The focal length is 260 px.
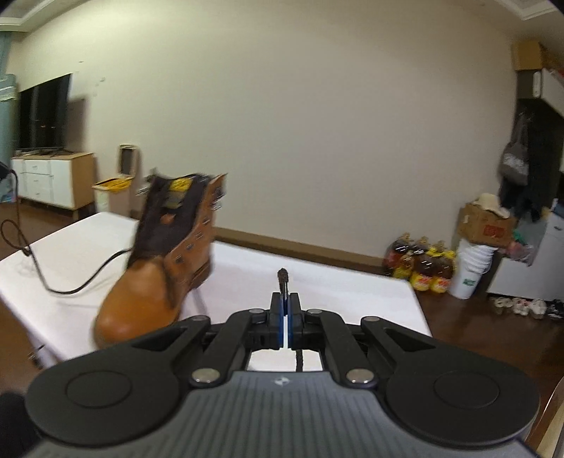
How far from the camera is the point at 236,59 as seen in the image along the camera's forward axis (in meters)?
1.574

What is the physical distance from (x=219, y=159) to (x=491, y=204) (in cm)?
207.7

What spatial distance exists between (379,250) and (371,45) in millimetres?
1574

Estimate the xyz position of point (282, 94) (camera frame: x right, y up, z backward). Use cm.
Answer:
(-0.3, 98.8, -164.8)

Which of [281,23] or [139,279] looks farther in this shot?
[281,23]

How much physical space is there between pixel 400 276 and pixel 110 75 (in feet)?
9.872

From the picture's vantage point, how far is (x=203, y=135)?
72.01 inches

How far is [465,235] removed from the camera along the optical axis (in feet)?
5.318

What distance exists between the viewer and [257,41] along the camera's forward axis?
4.917 ft

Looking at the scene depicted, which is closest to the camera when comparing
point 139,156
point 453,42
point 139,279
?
point 139,279

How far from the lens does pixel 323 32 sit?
1.417 metres

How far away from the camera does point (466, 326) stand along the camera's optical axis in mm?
1401

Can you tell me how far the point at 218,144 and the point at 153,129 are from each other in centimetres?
61.7

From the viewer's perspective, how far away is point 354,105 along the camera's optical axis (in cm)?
160.7

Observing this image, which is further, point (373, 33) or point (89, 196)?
point (89, 196)

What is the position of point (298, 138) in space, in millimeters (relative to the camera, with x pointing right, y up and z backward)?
(109, 687, -1757)

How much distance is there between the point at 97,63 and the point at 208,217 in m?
2.697

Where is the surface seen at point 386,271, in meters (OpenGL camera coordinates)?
(0.804, -0.270, -1.927)

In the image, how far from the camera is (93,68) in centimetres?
165.0

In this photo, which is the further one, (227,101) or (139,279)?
(227,101)

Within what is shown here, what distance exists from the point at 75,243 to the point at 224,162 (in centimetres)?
156.2

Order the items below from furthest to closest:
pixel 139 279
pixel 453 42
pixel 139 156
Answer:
pixel 139 156 → pixel 453 42 → pixel 139 279

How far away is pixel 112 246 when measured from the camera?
46.7cm
